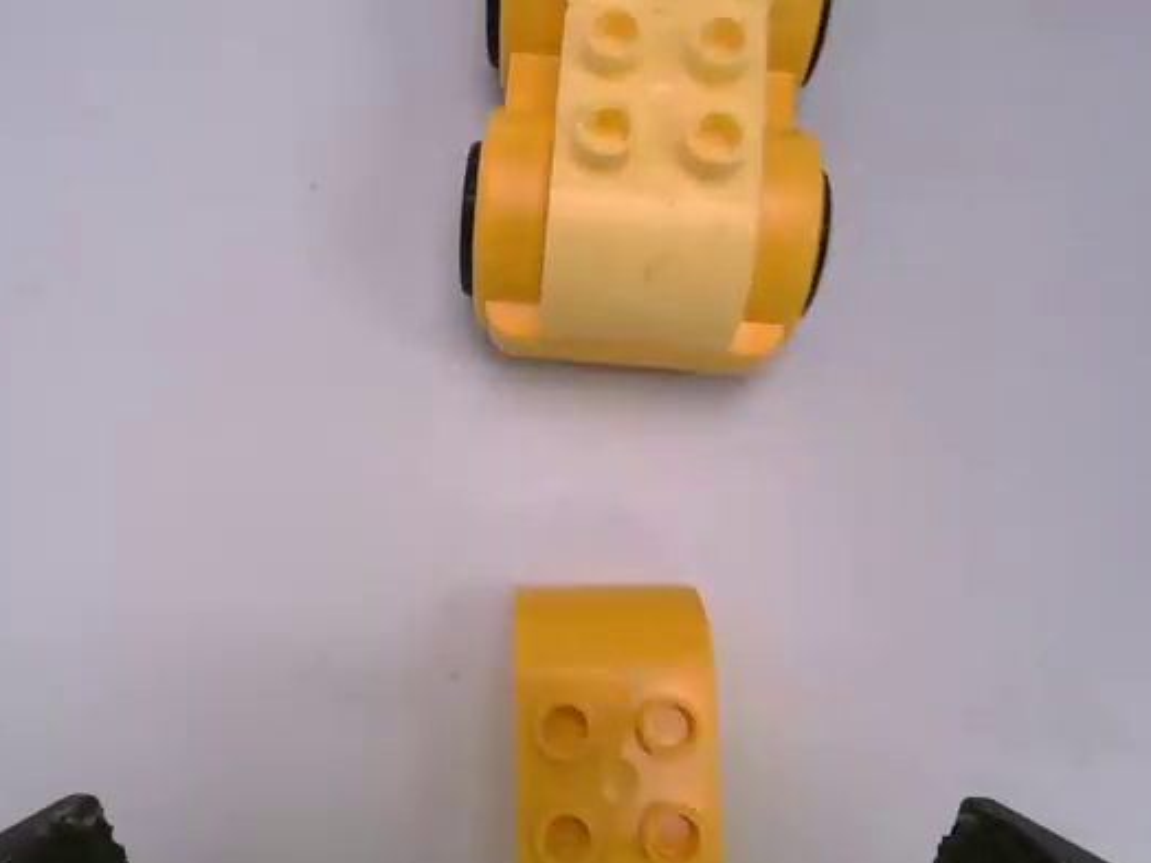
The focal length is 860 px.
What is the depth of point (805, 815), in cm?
14.8
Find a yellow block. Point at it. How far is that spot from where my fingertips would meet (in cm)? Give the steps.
Where the fingertips would meet: pixel (526, 846), depth ≈ 9.5 cm
Yellow block: pixel (613, 664), depth ≈ 13.2 cm
Forward = object depth - fingertip depth = 13.2 - 9.5 = 3.7 cm
Right of the fingertips ≈ 1.4 cm
Down from the fingertips ≈ -1.5 cm
Distance = sqrt(forward^2 + right^2 + down^2) = sqrt(3.7^2 + 1.4^2 + (-1.5)^2) = 4.2 cm
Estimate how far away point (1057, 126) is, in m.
0.171
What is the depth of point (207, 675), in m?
0.153
